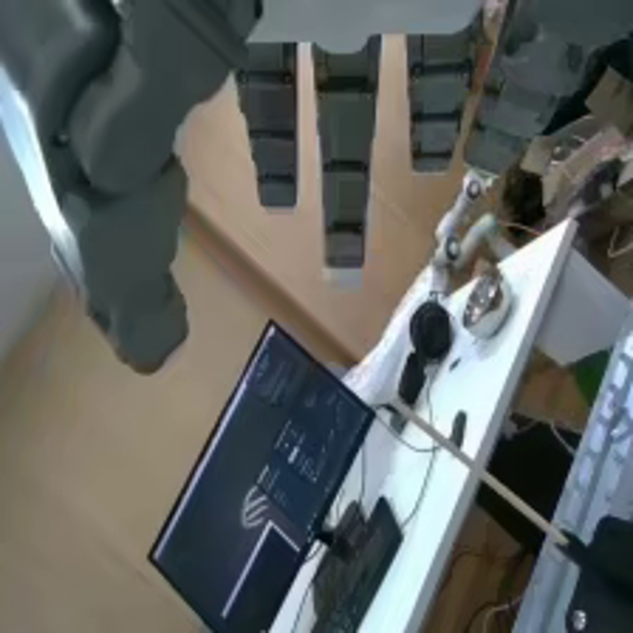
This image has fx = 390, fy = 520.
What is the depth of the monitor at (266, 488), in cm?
94.5
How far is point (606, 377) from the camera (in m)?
0.365
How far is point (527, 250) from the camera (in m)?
0.828
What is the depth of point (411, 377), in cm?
99.1
